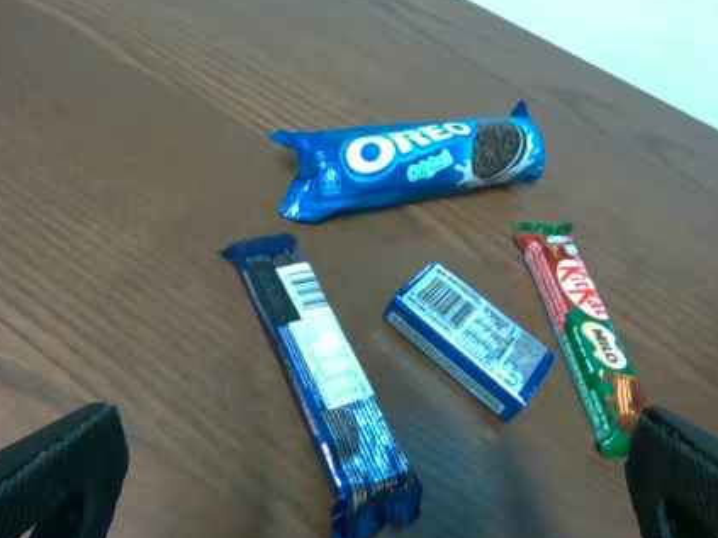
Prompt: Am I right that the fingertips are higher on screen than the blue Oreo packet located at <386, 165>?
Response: no

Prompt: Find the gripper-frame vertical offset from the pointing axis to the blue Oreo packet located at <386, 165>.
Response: down by 22 millimeters

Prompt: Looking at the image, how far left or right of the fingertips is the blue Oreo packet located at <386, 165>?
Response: right by 7 millimeters

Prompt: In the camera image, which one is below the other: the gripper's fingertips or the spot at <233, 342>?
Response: the gripper's fingertips

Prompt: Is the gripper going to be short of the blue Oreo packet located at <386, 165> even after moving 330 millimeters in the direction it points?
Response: no

